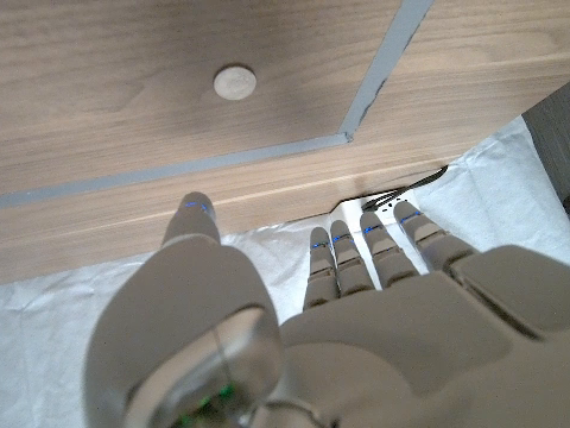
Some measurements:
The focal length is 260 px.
How wide do my fingers need to spread to hold the coin? -> The coin has a width of 0.023 metres.
distance camera the coin -> The coin lies at roughly 0.147 metres from the camera.
